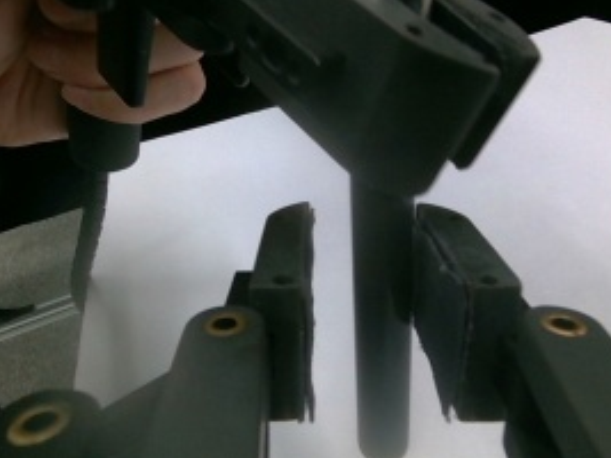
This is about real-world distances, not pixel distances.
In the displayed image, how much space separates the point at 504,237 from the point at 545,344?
22.5cm

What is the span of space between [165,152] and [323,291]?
0.779 ft

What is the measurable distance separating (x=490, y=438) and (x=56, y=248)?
167.4cm

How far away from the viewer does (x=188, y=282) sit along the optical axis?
0.298 meters

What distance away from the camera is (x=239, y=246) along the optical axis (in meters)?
0.315

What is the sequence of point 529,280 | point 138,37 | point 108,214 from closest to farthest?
point 138,37, point 529,280, point 108,214

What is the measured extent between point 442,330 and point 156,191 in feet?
1.111

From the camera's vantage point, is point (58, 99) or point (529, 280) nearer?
point (58, 99)

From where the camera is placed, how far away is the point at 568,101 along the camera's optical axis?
37.0 centimetres

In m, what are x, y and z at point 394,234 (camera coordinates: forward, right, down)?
(0.086, 0.016, 0.001)

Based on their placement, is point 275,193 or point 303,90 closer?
point 303,90

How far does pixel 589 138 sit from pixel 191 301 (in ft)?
0.919

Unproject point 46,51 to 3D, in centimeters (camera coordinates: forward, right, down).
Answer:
(13.8, -7.2, -4.9)

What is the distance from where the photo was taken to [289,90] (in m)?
0.080

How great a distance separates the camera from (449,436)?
7.69 inches

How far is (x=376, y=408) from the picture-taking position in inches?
4.20

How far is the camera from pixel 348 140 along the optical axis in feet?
0.246

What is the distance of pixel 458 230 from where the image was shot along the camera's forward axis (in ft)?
0.286

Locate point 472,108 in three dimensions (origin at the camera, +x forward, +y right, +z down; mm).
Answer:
(67, 23, -17)

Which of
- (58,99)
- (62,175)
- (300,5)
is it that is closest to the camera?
(300,5)

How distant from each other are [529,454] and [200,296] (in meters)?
0.237

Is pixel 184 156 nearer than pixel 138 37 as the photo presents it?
No

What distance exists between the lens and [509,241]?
0.269 m
